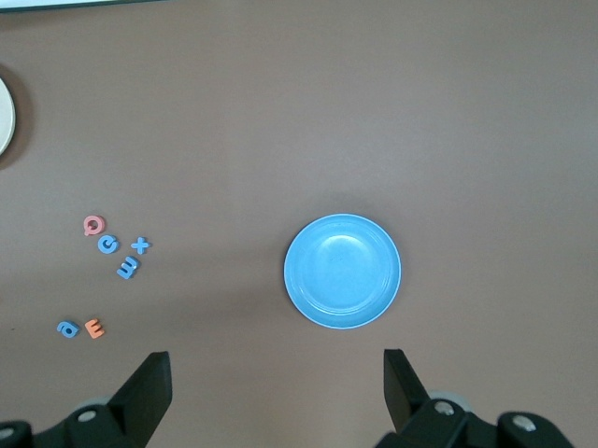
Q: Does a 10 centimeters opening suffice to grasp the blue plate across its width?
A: No.
